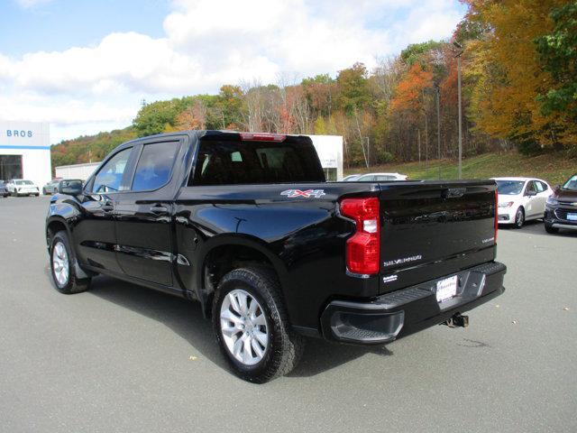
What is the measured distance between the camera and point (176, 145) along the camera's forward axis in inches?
182

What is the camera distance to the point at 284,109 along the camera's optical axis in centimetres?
6850

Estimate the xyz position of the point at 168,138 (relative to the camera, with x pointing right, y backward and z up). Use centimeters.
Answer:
(-115, -474, 74)

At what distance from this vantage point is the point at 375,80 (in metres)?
71.4

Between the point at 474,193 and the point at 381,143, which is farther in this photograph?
the point at 381,143

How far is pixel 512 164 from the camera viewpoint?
33.8m

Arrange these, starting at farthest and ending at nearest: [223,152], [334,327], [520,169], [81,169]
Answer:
[81,169] > [520,169] > [223,152] > [334,327]

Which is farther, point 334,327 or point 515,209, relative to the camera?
point 515,209

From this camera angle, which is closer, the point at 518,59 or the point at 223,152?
the point at 223,152

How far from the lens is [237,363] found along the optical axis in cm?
381

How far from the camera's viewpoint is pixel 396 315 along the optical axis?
3.09 m

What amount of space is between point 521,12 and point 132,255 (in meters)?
21.6

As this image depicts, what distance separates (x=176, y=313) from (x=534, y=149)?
34707 mm

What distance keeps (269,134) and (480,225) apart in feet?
7.19

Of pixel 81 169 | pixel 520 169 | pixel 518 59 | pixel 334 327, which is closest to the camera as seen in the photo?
pixel 334 327

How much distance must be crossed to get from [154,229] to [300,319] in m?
1.88

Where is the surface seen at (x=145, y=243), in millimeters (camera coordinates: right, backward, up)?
(-1358, -4715, -253)

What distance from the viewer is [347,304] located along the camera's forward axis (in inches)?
122

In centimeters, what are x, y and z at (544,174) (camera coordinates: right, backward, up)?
(1416, -2748, 232)

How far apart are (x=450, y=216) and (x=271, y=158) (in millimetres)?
2055

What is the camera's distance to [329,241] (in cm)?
315

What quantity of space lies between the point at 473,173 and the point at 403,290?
33391 millimetres

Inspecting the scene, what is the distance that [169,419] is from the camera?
10.4 feet
